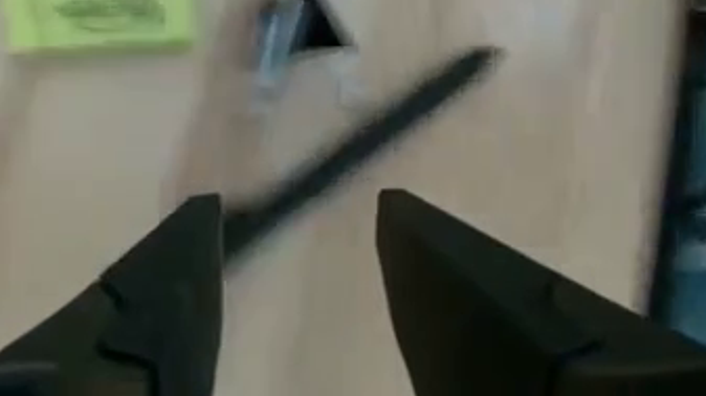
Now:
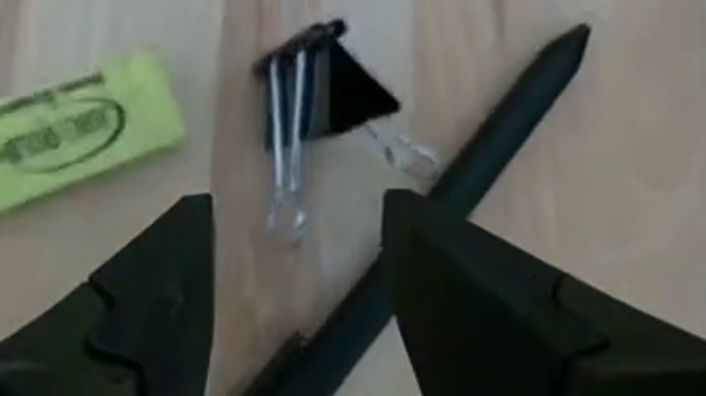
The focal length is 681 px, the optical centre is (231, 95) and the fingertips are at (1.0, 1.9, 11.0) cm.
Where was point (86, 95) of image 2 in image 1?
out of view
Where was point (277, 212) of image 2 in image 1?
[253, 105]
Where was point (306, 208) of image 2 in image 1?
[275, 107]
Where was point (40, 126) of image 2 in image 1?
out of view
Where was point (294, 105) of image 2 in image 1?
[282, 30]
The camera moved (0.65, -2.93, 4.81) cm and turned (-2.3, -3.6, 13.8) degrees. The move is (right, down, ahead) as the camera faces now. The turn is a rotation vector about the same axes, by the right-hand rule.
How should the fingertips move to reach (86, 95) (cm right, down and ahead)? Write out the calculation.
Same point in image 1: out of view, so can't triangulate
Depth by eye ≈ 12.7 cm
Right of the camera = (x − centre x) × depth / focal length = (86 − 231) × 12.7 / 681 = -2.7 cm
Down from the camera = (y − centre y) × depth / focal length = (95 − 95) × 12.7 / 681 = 0.0 cm
From the fingertips = (right, down, depth) − fingertips = (-2.7, 0.0, 12.7) − (1.0, 1.9, 11.0) = (-3.7, -1.9, 1.7) cm
Between the fingers? no
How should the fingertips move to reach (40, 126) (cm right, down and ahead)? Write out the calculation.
Same point in image 1: out of view, so can't triangulate
Depth by eye ≈ 12.4 cm
Right of the camera = (x − centre x) × depth / focal length = (40 − 231) × 12.4 / 681 = -3.5 cm
Down from the camera = (y − centre y) × depth / focal length = (126 − 95) × 12.4 / 681 = 0.6 cm
From the fingertips = (right, down, depth) − fingertips = (-3.5, 0.6, 12.4) − (1.0, 1.9, 11.0) = (-4.5, -1.3, 1.4) cm
Between the fingers? no
